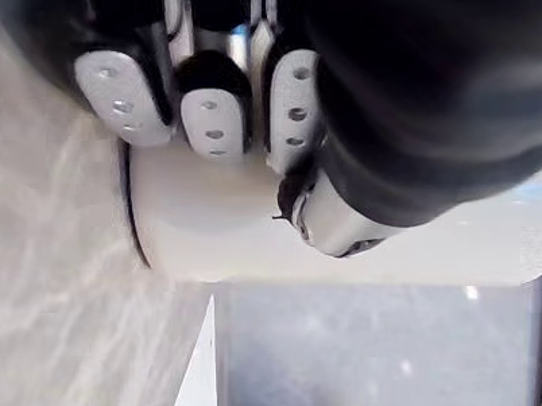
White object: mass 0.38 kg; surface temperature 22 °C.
- I want to know how far pixel <128, 77> is from the camera. I need it in inches.
- Its depth is about 3.1 in.
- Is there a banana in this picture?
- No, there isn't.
- Pixel <14, 389> vs pixel <243, 136>, which is nearer the lens?
- Pixel <14, 389> is the nearer one.
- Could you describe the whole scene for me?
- A black robotic hand with light grey, dotted finger pads is reaching over a smooth white object with a rounded shape. Below it is a grey, slightly shiny surface, and to the left is a pale beige surface with light, marble-like streaks.
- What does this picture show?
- It shows a close-up of a black and grey robotic hand at a smooth white object, with pale and grey surfaces around it.
- The point at <464, 247> closer than pixel <411, 24>?
- Nope
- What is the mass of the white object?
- 0.38 kg
